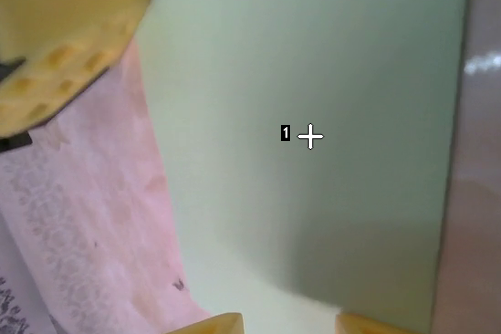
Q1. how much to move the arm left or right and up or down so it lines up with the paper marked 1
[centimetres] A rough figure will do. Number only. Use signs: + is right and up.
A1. (0, 5)

